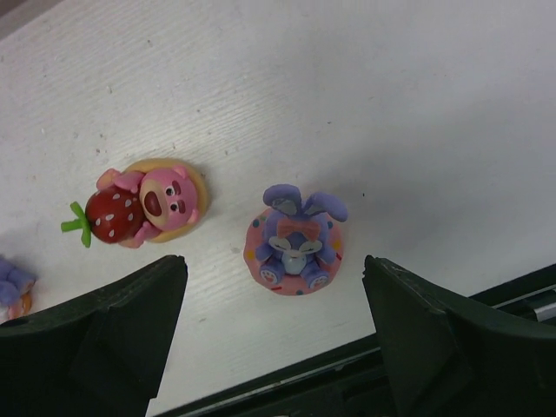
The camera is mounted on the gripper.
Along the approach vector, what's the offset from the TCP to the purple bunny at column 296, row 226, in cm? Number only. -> 1.9
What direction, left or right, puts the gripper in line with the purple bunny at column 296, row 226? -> right
